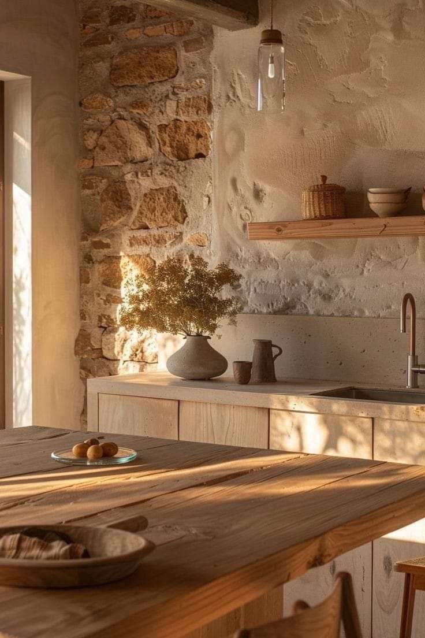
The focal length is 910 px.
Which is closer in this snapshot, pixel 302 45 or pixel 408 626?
pixel 408 626

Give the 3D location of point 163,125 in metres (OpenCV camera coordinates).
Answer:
(-0.25, -0.98, 4.62)

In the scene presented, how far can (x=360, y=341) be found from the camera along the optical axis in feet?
13.1

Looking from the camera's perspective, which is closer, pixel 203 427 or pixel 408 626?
pixel 408 626

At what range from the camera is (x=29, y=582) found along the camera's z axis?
4.30ft

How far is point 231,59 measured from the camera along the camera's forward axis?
441 cm

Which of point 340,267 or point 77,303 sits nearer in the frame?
point 340,267

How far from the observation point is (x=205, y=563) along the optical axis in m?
1.42

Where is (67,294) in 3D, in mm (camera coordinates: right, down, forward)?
(-781, -133, 4930)

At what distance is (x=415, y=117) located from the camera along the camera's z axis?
12.6ft

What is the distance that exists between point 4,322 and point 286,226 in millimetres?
1654

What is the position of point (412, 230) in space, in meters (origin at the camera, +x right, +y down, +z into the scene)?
(0.81, -0.36, 3.70)

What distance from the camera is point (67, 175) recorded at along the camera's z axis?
4902mm

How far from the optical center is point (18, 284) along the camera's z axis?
4.77 metres

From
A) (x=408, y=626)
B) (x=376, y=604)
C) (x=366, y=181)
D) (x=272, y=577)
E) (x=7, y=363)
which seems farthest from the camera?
(x=7, y=363)

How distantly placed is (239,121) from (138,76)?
0.67m

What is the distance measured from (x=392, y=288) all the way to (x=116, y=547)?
277 centimetres

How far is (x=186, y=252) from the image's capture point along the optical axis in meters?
4.57

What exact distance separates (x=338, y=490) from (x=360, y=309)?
2.19 meters

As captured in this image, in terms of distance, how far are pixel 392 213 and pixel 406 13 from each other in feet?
2.84

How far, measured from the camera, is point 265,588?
1.44m

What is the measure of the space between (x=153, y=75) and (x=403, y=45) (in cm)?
135

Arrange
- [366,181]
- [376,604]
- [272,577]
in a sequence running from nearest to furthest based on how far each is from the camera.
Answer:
1. [272,577]
2. [376,604]
3. [366,181]
